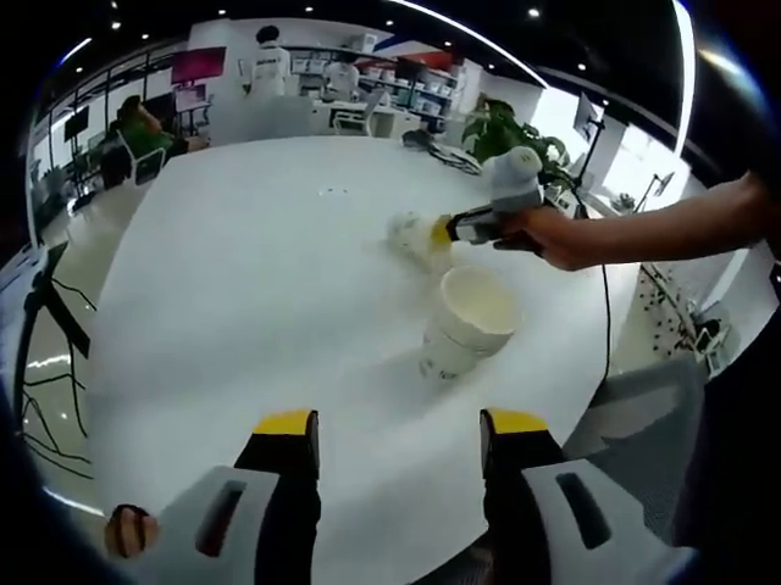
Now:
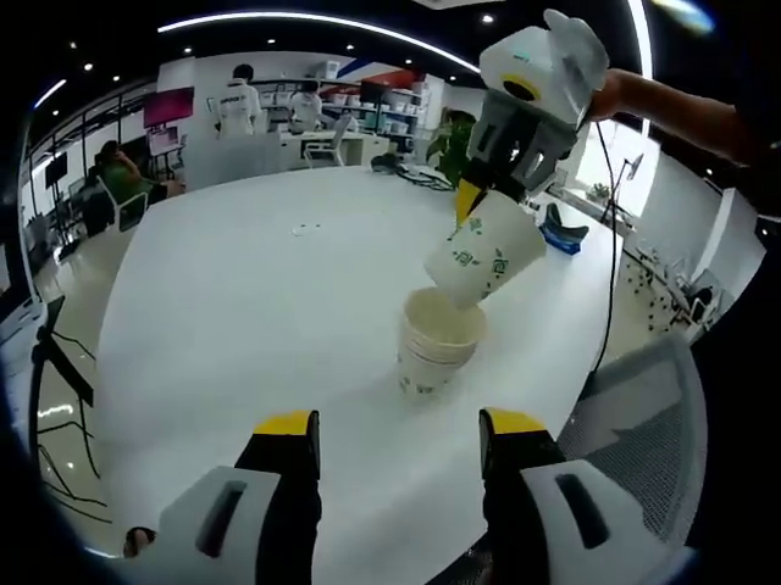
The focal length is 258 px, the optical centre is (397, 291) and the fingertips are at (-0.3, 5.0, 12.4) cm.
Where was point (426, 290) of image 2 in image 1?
[461, 271]
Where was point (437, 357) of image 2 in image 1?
[470, 343]
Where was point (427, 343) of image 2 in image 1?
[462, 326]
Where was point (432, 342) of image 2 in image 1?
[467, 326]
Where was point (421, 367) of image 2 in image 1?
[450, 351]
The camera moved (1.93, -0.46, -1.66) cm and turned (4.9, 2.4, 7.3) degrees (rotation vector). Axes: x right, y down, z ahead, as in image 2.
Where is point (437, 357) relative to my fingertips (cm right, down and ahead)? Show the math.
Match in image 1: (470, 343)
Lens distortion: too large to triangulate
Depth by eye ≈ 19.9 cm
Right of the camera ≈ 3.2 cm
Down from the camera ≈ 5.3 cm
Offset = (right, down, depth) - fingertips = (3.2, 5.3, 19.9) - (-0.3, 5.0, 12.4) = (3.5, 0.3, 7.5) cm
Between the fingers? no
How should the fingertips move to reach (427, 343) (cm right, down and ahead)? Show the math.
Match in image 1: (462, 326)
Lens distortion: small
With the camera's turn undone = (462, 326) rotated by (-4.9, -2.4, -7.3) degrees = (457, 340)
Parallax in x = 457 - 427 = 30 px
Pixels from centre = 457 - 397 = 60 px
Depth = (focal length × move right - pixels from centre × move ahead) / parallax = (258 × 1.93 - 60 × (-1.66)) / 30 = (497.94 - (-99.6)) / 30 = 597.54 / 30 = 19.9 cm
Right of the camera = (x - centre x) × depth / focal length = (427 - 397) × 19.9 / 258 = 2.3 cm
Down from the camera = (y - centre y) × depth / focal length = (343 - 291) × 19.9 / 258 = 4.0 cm
Offset = (right, down, depth) - fingertips = (2.3, 4.0, 19.9) - (-0.3, 5.0, 12.4) = (2.6, -1.0, 7.5) cm
Between the fingers? no
